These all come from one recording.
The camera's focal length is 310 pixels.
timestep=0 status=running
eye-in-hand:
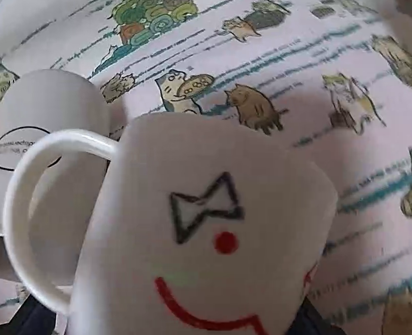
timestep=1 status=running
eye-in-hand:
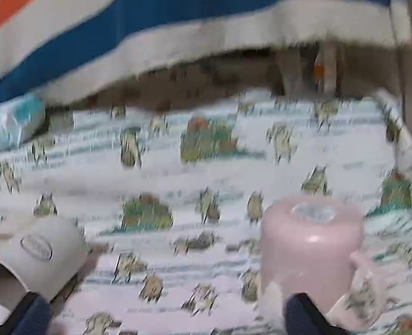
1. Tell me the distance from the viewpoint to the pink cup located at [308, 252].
Around 19.6 cm
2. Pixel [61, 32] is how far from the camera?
Around 38.4 cm
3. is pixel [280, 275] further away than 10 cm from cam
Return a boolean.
True
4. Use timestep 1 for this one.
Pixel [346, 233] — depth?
Around 19.4 cm
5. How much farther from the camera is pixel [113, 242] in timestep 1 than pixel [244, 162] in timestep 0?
32.1 cm
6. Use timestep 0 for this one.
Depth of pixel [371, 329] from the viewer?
Around 9.7 cm
